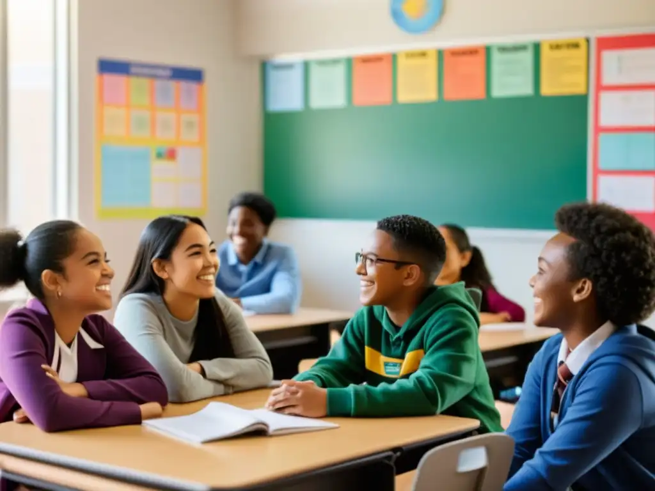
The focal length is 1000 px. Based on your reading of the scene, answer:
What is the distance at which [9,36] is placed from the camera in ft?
18.1

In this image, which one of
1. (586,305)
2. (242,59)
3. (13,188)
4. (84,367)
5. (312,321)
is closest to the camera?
(586,305)

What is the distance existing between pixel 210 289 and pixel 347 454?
103 centimetres

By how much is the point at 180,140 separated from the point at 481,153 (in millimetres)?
1949

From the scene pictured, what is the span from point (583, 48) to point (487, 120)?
2.25 ft

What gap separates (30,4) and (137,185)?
123cm

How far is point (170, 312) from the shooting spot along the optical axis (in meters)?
3.05

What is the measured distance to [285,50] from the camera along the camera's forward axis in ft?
21.3

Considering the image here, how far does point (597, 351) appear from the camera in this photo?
2156mm

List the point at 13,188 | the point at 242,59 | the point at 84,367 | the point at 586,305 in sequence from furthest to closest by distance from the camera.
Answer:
the point at 242,59 → the point at 13,188 → the point at 84,367 → the point at 586,305

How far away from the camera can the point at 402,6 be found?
19.3ft

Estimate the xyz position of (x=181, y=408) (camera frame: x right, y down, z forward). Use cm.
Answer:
(-40, 45, 275)

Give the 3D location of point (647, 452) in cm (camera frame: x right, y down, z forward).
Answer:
(69, 45, 215)

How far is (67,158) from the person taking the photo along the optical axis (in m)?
5.82

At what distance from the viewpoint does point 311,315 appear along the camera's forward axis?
4.98 metres

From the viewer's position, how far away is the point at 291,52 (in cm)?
648

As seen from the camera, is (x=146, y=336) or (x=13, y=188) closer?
(x=146, y=336)

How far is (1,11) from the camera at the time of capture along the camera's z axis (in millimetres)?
5461

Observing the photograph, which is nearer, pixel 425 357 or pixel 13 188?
pixel 425 357

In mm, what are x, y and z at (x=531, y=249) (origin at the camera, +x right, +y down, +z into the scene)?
(1127, 19, 5527)

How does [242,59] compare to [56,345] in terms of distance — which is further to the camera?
[242,59]

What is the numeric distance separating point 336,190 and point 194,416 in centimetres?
401

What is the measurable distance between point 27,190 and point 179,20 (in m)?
1.51
